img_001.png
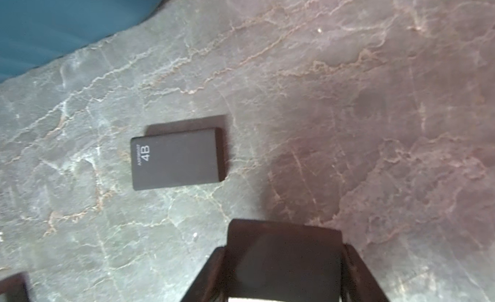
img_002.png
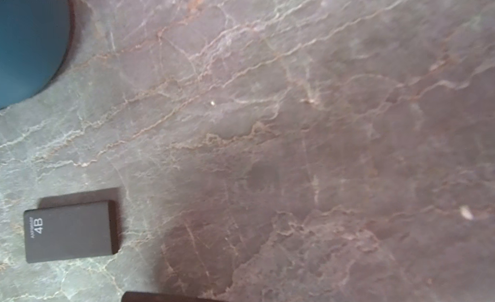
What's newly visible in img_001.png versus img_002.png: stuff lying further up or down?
Down.

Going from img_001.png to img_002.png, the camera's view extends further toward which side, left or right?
Right.

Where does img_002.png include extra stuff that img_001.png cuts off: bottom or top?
Top.

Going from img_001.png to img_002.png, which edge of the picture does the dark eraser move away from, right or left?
Right.

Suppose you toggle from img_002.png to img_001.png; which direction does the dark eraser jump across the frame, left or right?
Right.

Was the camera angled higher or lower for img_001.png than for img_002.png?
Lower.

